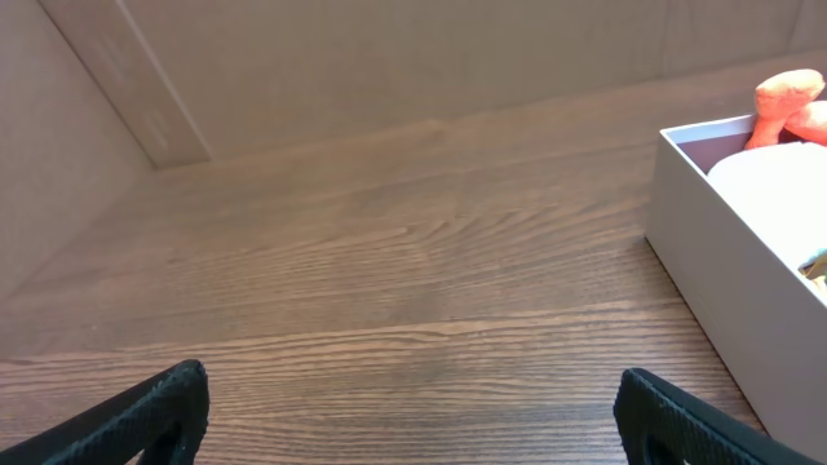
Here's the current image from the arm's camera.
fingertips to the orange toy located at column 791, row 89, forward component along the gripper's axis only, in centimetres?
17.8
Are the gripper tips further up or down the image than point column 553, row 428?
up
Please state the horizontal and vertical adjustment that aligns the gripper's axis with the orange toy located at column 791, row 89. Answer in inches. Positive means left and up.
[-8.4, 1.6]
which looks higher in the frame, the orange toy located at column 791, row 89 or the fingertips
the orange toy located at column 791, row 89
